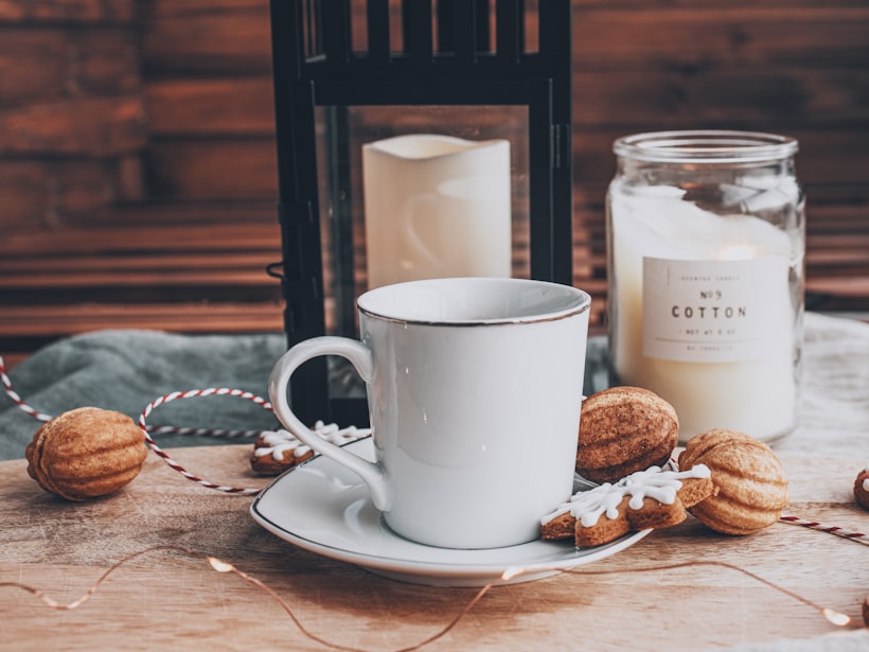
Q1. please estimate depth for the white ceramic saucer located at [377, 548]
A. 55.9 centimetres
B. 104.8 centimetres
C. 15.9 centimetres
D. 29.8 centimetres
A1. A

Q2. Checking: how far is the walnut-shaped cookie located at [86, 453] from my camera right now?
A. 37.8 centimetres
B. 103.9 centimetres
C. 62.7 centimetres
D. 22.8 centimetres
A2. C

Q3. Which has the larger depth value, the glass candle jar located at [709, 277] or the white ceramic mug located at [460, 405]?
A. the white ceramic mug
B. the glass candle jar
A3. B

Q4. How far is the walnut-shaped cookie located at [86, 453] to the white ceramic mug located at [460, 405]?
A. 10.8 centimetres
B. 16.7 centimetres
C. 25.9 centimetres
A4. B

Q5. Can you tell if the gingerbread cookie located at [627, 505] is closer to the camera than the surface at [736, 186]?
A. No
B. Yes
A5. B

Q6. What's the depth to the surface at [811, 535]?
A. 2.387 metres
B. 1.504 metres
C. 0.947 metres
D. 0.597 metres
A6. D

